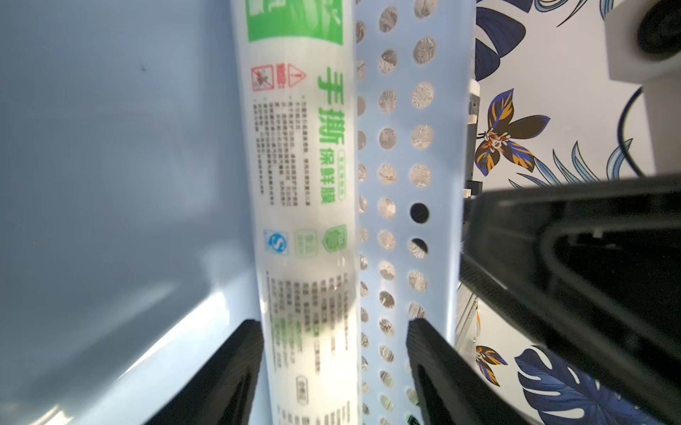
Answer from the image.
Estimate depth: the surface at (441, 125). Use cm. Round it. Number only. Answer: 9
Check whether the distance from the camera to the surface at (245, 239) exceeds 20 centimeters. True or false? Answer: False.
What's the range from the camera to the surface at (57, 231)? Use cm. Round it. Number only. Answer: 7
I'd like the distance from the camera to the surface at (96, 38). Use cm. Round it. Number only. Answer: 7
